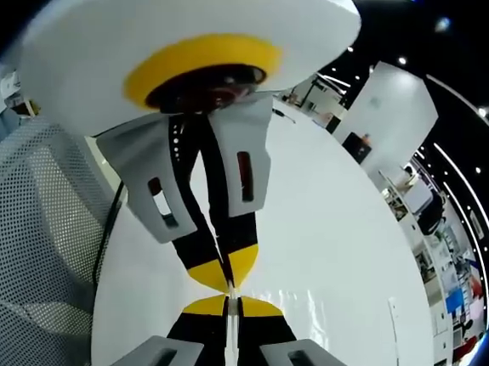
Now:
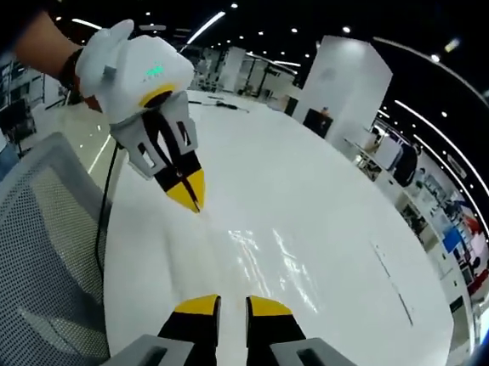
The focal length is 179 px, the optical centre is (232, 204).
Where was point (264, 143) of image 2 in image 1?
[308, 165]
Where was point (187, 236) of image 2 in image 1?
hidden
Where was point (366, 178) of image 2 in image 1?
[395, 223]
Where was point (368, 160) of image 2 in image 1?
[395, 198]
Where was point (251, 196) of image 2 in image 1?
[289, 233]
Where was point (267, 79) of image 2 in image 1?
[313, 91]
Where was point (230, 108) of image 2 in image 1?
[277, 113]
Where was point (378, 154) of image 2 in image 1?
[407, 196]
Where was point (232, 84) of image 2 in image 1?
[278, 89]
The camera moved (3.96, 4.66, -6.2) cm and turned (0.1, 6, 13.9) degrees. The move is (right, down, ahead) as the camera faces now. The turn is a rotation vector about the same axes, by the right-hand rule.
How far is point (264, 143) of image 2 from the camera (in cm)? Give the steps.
In image 1: (308, 165)
Lens distortion: too large to triangulate
Estimated depth ≈ 63.6 cm
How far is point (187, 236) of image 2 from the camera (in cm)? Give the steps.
In image 1: hidden, so can't triangulate
Estimated depth ≈ 25.9 cm
